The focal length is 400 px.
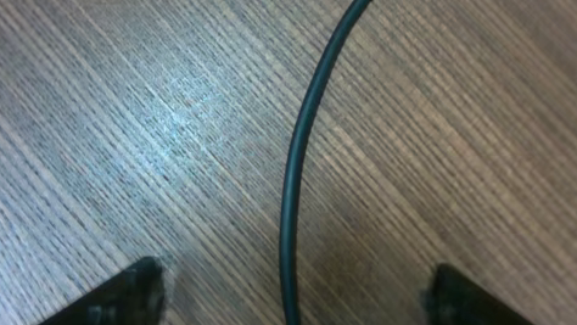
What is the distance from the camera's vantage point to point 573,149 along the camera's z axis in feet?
0.430

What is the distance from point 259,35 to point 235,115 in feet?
0.092

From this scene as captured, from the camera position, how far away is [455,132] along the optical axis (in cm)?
13.0

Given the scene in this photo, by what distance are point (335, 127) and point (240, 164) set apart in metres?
0.033

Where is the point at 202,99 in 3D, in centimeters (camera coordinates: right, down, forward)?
(-2.7, -2.0, 12.6)

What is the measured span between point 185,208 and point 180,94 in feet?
0.118

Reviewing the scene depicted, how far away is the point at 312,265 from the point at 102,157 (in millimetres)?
72

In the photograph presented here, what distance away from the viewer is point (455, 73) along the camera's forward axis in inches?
5.20

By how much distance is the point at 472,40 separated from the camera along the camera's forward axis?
13.4 cm

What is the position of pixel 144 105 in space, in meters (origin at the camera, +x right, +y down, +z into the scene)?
(-0.045, -0.018, 0.125)

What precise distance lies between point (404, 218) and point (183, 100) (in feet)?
0.261

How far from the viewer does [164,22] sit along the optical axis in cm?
12.9

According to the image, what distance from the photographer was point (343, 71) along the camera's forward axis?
0.130 metres

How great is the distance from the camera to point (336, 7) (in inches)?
5.22

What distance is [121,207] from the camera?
121mm

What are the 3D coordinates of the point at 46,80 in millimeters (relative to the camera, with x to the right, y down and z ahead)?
(-76, -26, 124)

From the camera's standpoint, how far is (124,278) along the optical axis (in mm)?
82

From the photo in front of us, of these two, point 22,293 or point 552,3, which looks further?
point 552,3

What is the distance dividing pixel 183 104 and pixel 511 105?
11.0 cm
